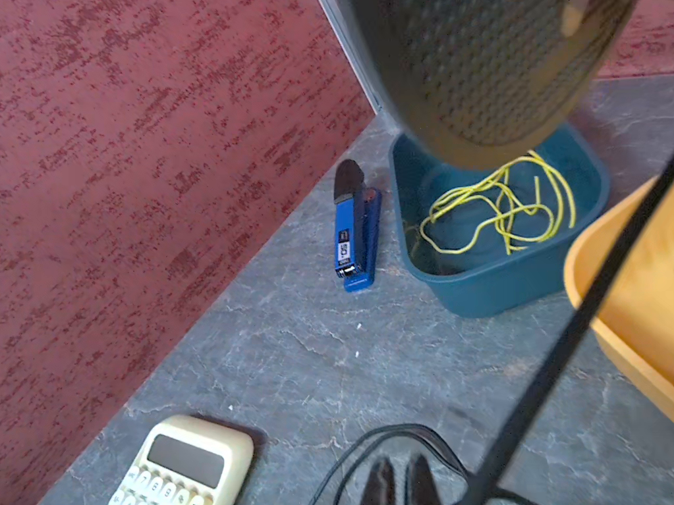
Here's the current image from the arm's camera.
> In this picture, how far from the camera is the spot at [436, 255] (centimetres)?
~40.9 centimetres
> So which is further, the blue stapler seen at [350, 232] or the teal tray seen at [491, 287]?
the blue stapler
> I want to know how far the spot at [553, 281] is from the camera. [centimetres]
~31.6 centimetres
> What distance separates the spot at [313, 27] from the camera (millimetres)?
~683 millimetres
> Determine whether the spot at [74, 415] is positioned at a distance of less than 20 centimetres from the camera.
no
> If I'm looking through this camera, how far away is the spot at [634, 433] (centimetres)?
~24.9 centimetres
